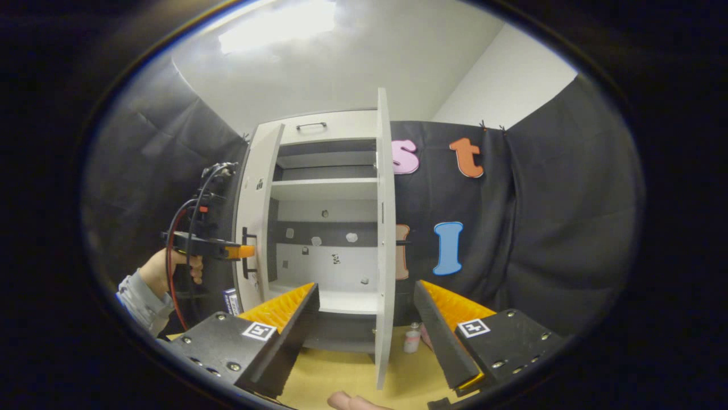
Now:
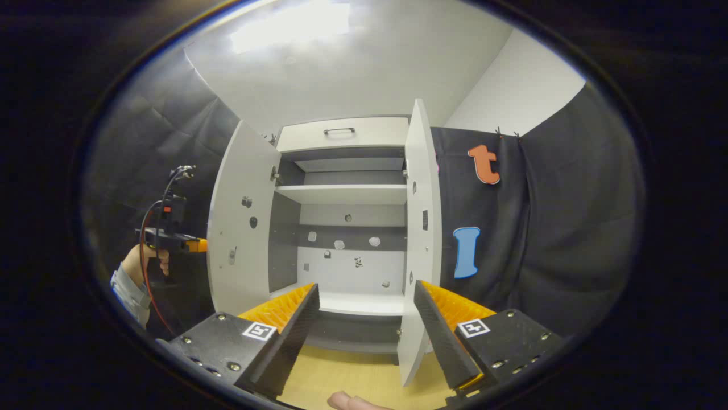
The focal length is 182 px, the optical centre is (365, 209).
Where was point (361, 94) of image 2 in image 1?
[346, 91]
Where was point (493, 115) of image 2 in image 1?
[479, 109]
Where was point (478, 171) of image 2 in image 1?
[460, 164]
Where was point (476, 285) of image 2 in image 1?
[461, 282]
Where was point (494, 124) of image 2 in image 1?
[478, 118]
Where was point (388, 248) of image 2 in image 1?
[365, 244]
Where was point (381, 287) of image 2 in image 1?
[359, 284]
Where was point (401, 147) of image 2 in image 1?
[372, 140]
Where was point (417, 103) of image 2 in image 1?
[380, 92]
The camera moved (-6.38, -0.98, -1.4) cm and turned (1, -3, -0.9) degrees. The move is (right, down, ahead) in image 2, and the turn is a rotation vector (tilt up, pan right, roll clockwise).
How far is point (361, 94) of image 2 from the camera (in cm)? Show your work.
Same point in image 1: (346, 91)
Lens distortion: too large to triangulate
Depth ≈ 176.3 cm
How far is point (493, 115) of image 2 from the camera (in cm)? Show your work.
Same point in image 1: (479, 109)
Lens distortion: too large to triangulate
Depth ≈ 110.2 cm
